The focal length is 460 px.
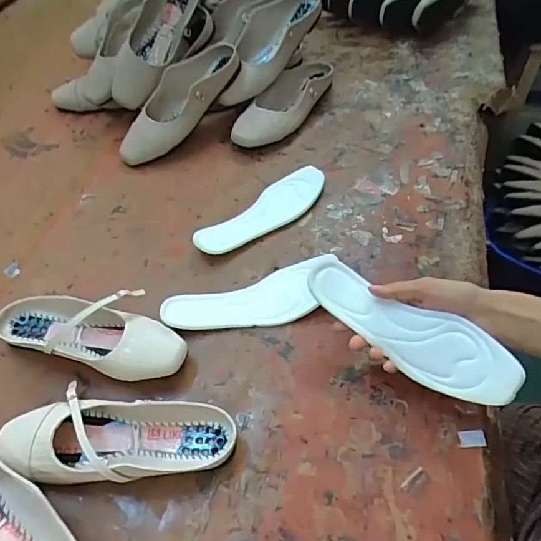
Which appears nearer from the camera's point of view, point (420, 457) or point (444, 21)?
point (420, 457)

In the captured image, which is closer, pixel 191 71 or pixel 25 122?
pixel 191 71

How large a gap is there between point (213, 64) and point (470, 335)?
63.0 centimetres

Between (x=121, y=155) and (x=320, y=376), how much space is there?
0.512 meters

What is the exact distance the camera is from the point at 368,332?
479 mm

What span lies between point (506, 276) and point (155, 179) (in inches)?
37.96

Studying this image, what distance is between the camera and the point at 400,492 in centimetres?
42.8

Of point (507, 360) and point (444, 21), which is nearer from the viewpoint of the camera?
point (507, 360)

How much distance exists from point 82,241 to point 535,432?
0.623 metres

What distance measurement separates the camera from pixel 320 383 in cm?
50.2

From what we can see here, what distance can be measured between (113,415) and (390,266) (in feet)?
1.217

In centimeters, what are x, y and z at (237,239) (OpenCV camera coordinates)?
(-4.5, -4.3, 63.3)

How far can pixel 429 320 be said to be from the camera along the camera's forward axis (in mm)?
456

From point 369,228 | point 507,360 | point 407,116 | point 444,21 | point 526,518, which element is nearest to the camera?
point 507,360

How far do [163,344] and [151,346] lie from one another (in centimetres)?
1.4

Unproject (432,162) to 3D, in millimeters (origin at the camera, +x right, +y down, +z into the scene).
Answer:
(247, -165, 709)

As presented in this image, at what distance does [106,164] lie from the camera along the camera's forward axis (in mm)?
773

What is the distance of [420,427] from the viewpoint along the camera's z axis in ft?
1.529

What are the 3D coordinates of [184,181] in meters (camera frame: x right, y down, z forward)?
(-0.135, -0.140, 0.727)

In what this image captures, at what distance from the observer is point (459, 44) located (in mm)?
860

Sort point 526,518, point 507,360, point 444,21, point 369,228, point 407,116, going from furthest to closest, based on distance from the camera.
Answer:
1. point 444,21
2. point 407,116
3. point 369,228
4. point 526,518
5. point 507,360

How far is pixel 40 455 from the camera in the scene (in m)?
0.432

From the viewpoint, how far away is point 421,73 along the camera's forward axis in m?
0.824
